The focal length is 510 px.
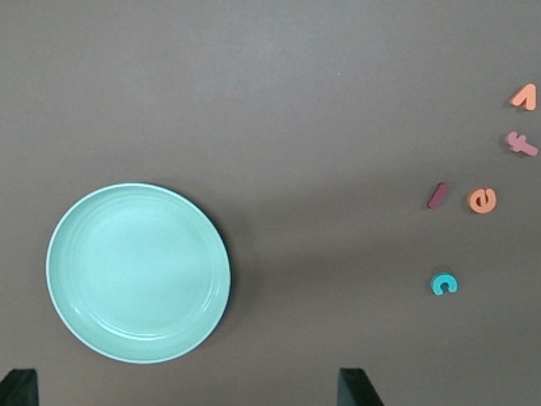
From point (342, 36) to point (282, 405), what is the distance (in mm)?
404

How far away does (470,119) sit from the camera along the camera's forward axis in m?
0.524

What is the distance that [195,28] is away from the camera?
1.662 feet

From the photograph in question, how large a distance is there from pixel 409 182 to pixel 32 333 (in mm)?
451

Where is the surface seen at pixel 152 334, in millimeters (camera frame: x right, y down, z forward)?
(-130, 145, 553)

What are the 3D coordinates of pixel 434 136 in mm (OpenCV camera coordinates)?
(164, -67, 527)

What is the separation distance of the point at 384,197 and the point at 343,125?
0.281ft

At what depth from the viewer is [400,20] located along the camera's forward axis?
1.663ft

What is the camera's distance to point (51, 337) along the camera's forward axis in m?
0.565

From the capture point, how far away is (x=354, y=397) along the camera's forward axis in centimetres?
13.5

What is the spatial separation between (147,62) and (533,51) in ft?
1.255

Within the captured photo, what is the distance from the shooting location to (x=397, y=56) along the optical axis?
0.513 meters

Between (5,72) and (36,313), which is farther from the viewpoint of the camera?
(36,313)

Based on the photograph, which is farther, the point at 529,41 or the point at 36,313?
the point at 36,313

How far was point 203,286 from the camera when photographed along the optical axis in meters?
0.544

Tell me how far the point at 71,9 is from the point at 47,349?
379 millimetres

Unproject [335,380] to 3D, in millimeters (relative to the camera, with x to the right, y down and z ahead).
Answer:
(71, 195, 573)

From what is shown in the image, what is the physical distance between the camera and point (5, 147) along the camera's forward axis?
20.74 inches

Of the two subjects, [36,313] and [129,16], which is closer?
[129,16]

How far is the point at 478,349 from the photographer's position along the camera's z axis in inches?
22.30

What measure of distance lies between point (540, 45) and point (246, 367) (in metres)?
0.447
